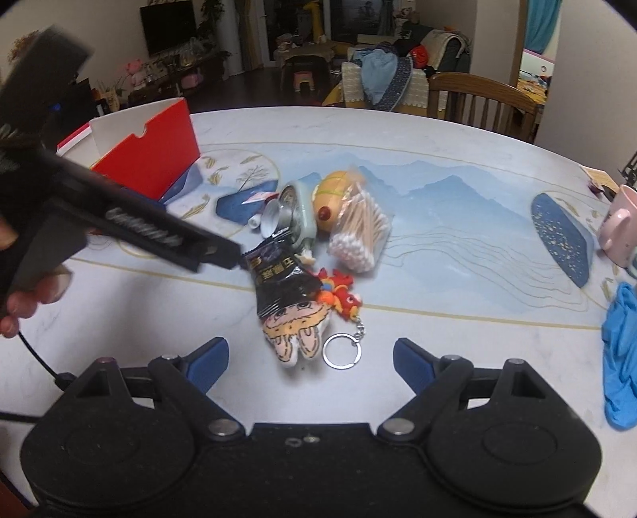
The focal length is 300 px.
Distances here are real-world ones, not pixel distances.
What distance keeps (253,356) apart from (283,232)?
0.390 feet

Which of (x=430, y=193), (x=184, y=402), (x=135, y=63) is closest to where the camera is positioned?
(x=184, y=402)

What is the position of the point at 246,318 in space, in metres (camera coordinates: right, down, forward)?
(-0.056, 0.039, 0.246)

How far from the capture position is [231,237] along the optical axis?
0.313 m

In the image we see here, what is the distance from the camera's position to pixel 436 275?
10.46 inches

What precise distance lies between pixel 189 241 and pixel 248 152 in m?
0.364

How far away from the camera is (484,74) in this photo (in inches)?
54.97

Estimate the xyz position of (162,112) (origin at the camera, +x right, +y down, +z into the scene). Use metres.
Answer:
(-0.210, -0.225, 0.333)

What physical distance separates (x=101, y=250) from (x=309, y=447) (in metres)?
0.389

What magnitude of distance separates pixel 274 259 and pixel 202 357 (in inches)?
5.97

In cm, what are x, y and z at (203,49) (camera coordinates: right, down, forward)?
(-155.0, -316.5, 310.7)

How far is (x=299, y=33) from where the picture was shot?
3.518 metres

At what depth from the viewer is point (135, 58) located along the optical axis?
7.215ft

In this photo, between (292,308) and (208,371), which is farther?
(292,308)

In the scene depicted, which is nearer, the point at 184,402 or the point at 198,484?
the point at 198,484

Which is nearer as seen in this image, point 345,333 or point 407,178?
point 345,333

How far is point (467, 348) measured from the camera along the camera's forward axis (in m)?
0.215

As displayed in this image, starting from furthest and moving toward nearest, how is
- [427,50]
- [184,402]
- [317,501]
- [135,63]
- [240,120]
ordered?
1. [135,63]
2. [427,50]
3. [240,120]
4. [184,402]
5. [317,501]

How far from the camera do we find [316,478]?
4.3 cm

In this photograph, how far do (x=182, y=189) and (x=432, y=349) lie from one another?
37.7 cm

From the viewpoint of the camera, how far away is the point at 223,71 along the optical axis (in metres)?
3.577

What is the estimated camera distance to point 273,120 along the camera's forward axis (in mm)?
522

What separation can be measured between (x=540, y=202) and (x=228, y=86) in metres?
4.155
